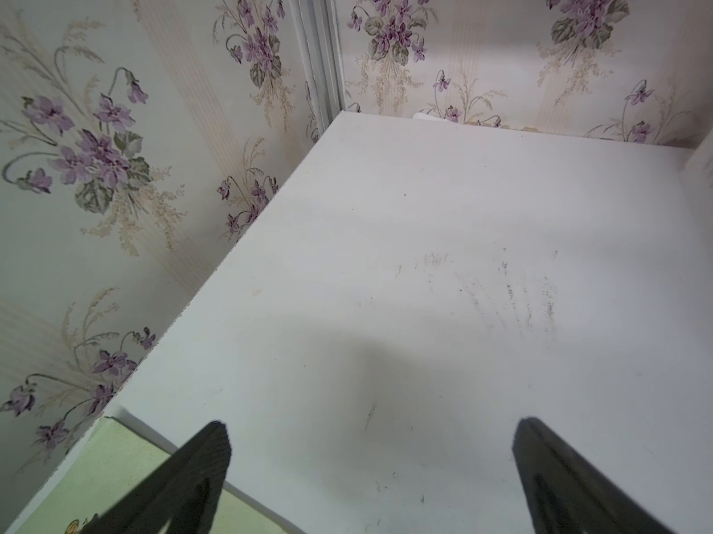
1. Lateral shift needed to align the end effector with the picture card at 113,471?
16.6cm left
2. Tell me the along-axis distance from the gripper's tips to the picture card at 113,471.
around 5.3cm
